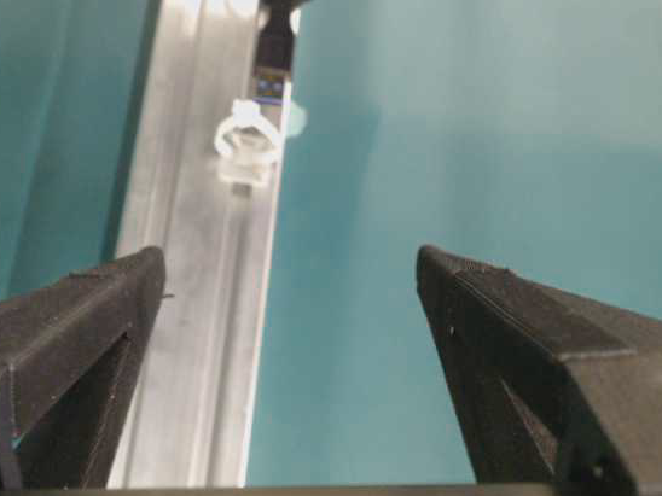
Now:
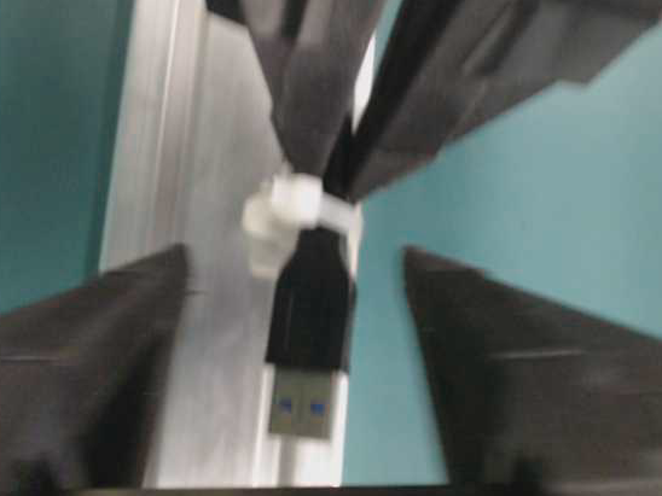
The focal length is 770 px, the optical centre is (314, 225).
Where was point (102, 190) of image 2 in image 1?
[126, 140]
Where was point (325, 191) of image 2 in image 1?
[263, 114]
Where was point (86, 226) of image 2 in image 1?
[116, 160]
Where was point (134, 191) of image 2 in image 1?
[152, 131]
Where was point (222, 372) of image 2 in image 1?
[199, 234]
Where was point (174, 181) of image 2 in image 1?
[176, 127]
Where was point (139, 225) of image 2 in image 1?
[154, 149]
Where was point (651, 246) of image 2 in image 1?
[460, 193]
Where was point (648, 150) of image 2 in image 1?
[459, 138]
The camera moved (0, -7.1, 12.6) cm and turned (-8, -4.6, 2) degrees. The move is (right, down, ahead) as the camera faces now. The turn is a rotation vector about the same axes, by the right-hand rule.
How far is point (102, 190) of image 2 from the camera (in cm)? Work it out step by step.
In image 1: (126, 140)
Lens distortion: small
With the camera's turn undone = (126, 140) rotated by (8, 4.6, -2) degrees = (182, 37)
Shift in y = 37 - 190 = -153 px
Pixels from centre = 37 - 225 = -188 px
Depth = (focal length * move down - pixels from centre * move ahead) / shift = (770 * (-7.1) - (-188) * 12.6) / (-153) = (-5467 - (-2368.8)) / (-153) = -3098.2 / (-153) = 20.2 cm
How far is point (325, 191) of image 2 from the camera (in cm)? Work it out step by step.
In image 1: (263, 114)
Lens distortion: small
With the camera's turn undone = (263, 114) rotated by (8, 4.6, -2) degrees = (319, 2)
Shift in y = 2 - 191 = -189 px
Pixels from centre = 2 - 225 = -223 px
Depth = (focal length * move down - pixels from centre * move ahead) / shift = (770 * (-7.1) - (-223) * 12.6) / (-189) = (-5467 - (-2809.8)) / (-189) = -2657.2 / (-189) = 14.1 cm
